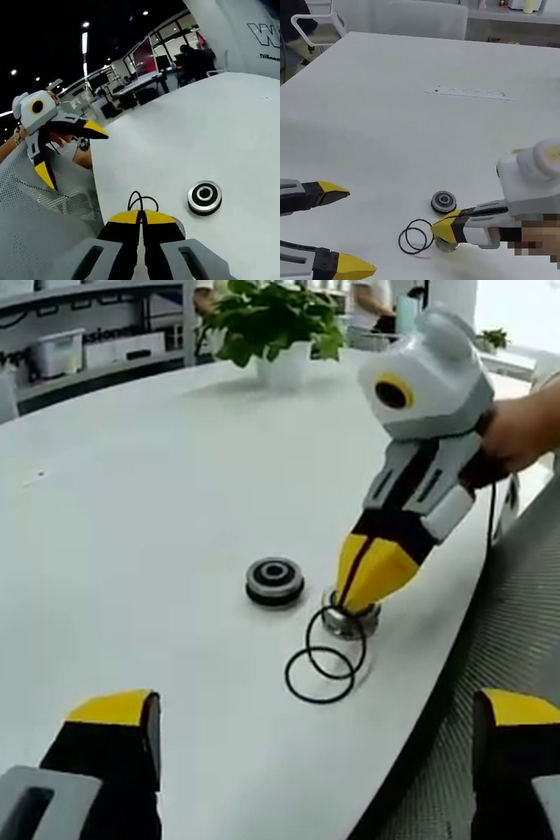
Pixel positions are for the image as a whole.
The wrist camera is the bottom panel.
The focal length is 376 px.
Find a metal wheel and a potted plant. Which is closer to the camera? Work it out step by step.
Metal wheel: pixel (274, 581), depth ~ 27.0 cm
Potted plant: pixel (274, 320), depth ~ 80.3 cm
Compare the depths: 27.0 < 80.3
Closer: metal wheel
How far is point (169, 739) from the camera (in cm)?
17.2
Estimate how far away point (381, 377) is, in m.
0.222
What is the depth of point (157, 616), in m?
0.252
